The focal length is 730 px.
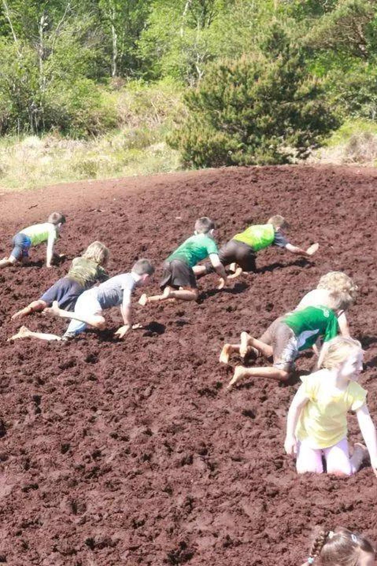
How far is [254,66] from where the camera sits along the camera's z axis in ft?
60.3

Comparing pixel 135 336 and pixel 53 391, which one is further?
pixel 135 336

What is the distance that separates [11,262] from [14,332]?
264 centimetres

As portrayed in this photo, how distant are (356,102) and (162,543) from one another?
27.3 m

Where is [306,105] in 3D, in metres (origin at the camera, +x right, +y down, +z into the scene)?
(2.95, -4.42, 18.31)

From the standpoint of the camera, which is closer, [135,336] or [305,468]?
[305,468]

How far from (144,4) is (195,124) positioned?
120 feet

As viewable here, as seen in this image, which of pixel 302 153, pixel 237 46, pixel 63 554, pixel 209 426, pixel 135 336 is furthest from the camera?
pixel 237 46

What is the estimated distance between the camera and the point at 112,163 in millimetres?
21125

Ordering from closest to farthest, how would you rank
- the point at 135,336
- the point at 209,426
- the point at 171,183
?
the point at 209,426, the point at 135,336, the point at 171,183

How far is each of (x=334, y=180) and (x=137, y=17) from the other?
1576 inches

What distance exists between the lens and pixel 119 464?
19.0 feet

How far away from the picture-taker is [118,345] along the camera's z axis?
820 centimetres

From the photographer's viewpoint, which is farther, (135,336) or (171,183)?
(171,183)

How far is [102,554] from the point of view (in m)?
4.73

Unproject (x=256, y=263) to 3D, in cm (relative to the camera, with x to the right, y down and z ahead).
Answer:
(106, -30, 1140)

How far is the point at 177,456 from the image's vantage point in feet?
19.2

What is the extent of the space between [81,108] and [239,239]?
22497 millimetres

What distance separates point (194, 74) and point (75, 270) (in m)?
31.6

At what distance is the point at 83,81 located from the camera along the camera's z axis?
32031 millimetres

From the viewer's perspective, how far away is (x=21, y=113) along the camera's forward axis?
2875 centimetres

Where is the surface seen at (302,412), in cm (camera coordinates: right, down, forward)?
(85, 97, 546)

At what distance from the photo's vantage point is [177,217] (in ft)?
44.2
